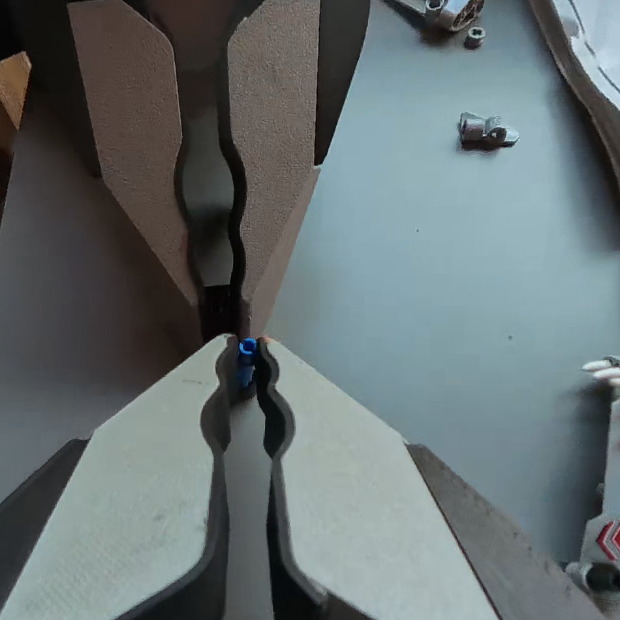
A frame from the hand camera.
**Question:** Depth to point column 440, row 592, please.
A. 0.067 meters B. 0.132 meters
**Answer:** A

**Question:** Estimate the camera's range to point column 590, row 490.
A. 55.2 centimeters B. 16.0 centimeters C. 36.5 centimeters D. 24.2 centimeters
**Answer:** B

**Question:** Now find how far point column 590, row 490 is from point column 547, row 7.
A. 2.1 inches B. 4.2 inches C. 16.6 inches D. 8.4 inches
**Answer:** D

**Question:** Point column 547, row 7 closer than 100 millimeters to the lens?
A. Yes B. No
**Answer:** B

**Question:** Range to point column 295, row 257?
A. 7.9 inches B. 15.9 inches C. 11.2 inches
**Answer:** A

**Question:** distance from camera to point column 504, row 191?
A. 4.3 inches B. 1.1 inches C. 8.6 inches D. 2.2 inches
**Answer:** C

